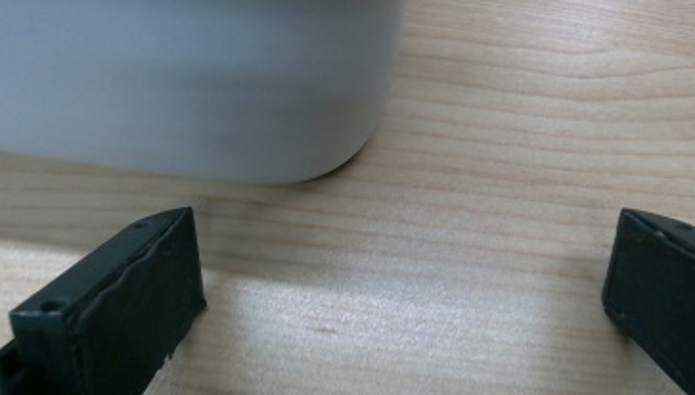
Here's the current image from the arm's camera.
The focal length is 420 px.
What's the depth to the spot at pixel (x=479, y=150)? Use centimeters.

11 centimeters

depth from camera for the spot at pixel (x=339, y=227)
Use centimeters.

10 centimeters

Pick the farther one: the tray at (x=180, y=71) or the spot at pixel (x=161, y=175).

the spot at pixel (x=161, y=175)

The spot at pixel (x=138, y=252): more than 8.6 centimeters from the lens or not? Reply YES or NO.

NO

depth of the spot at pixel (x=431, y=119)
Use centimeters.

12 centimeters

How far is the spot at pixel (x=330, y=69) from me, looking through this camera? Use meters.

0.07 meters

